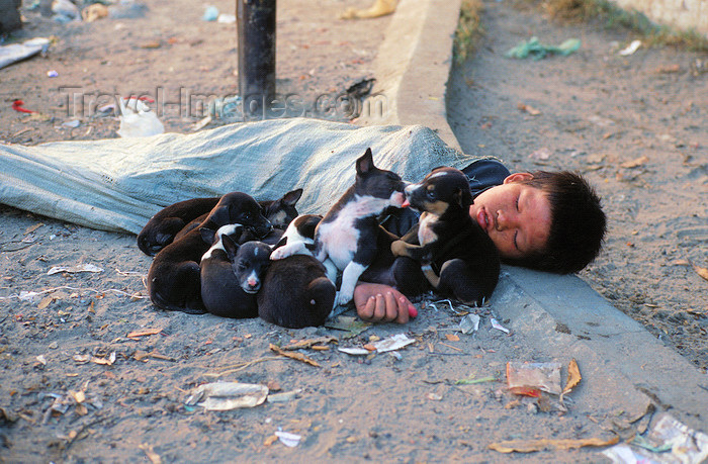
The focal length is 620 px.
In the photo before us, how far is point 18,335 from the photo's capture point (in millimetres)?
3010

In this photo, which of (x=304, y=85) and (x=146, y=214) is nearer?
(x=146, y=214)

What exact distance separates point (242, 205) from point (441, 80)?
3684mm

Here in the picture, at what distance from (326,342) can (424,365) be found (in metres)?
0.49

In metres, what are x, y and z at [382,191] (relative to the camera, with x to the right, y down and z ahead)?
(0.15, -0.21, 3.25)

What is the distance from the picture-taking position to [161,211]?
3.92m

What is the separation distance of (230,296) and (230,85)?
4.70 m

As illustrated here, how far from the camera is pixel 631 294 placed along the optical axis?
4184 millimetres

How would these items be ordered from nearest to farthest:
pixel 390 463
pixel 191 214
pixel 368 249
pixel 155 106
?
pixel 390 463, pixel 368 249, pixel 191 214, pixel 155 106

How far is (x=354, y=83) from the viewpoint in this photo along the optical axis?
703 cm

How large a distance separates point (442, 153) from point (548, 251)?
92cm

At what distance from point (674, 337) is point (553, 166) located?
8.77ft

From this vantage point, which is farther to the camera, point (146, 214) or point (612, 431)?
point (146, 214)

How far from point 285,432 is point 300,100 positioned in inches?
198

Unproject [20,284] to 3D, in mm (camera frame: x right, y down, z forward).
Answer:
(-1893, 299, 3494)

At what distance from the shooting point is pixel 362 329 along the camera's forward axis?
3139 millimetres

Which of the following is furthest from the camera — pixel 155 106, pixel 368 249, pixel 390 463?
pixel 155 106

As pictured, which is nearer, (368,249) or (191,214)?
(368,249)

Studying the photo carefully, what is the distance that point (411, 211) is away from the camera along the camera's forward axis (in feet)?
12.7

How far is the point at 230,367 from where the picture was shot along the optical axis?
110 inches

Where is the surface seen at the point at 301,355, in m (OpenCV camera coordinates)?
(-0.24, 0.58, 2.88)

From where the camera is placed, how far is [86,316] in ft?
10.5

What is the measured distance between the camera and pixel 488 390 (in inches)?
108
